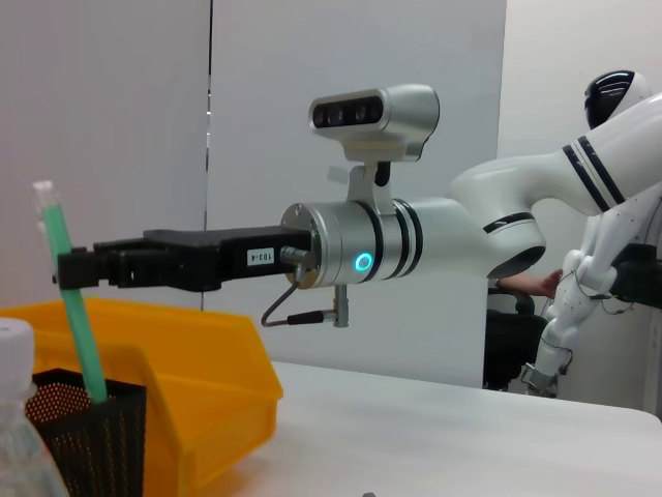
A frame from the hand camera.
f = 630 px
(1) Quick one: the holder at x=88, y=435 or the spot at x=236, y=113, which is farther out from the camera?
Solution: The spot at x=236, y=113.
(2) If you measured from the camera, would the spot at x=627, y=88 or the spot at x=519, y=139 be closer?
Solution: The spot at x=627, y=88.
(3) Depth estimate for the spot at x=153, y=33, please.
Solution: About 76.6 cm.
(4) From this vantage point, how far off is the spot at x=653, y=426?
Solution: About 66.7 cm.
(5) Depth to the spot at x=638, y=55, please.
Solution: About 220.2 cm.
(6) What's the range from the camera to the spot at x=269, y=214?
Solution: About 86.4 cm.
